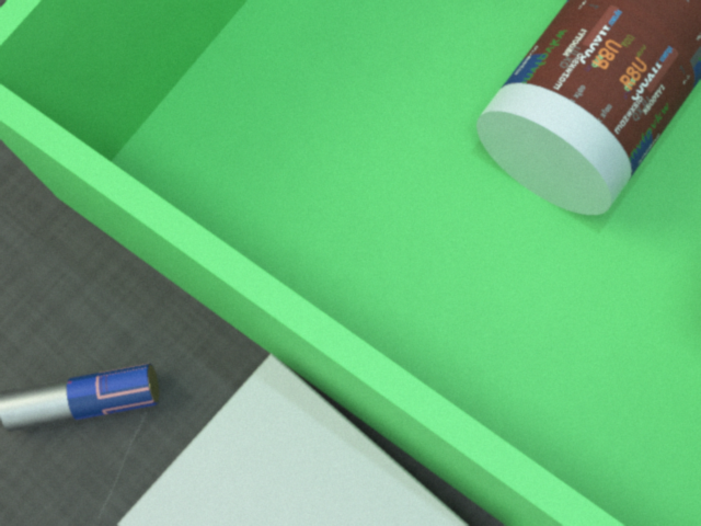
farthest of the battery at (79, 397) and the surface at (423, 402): The battery at (79, 397).
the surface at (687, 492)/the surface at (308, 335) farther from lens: The surface at (687, 492).
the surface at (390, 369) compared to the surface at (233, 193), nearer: The surface at (390, 369).
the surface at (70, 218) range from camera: 467 mm.
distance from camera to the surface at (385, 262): 445 mm.
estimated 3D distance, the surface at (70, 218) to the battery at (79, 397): 91 mm.
